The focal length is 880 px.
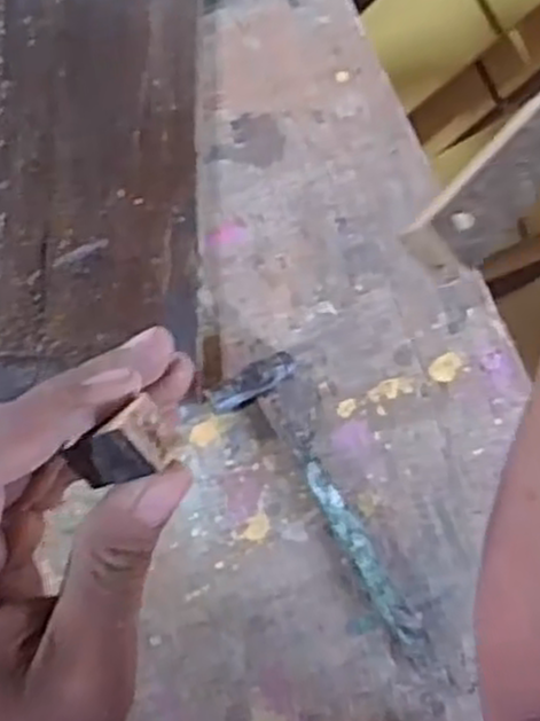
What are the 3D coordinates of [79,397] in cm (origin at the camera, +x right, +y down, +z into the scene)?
(-5.2, 1.0, 23.6)

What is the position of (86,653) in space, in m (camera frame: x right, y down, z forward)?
(-0.052, 0.083, 0.249)

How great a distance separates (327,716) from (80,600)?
460 millimetres

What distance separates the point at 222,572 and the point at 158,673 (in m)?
0.086

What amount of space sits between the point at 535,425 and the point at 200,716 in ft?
1.319

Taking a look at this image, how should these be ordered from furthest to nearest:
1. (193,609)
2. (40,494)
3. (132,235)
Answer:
1. (132,235)
2. (193,609)
3. (40,494)

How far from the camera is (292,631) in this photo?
67.2 centimetres

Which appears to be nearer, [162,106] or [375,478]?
[375,478]

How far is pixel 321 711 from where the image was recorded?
0.659 metres

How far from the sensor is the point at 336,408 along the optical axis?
28.45 inches

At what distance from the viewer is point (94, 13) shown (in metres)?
0.807

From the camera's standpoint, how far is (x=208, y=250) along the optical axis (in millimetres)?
741

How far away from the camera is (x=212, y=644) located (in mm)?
659

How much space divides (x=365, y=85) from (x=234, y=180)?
0.160 m

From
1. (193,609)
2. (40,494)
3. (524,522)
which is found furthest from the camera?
(193,609)

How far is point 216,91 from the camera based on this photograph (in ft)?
2.612

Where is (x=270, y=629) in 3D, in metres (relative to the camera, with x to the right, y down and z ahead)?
(0.000, 0.203, 0.669)

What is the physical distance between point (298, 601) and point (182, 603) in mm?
88

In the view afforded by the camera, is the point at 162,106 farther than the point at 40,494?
Yes

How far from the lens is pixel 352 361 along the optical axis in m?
0.736

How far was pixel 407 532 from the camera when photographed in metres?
0.697

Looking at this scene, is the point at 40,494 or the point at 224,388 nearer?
the point at 40,494

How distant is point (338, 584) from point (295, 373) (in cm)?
16.7
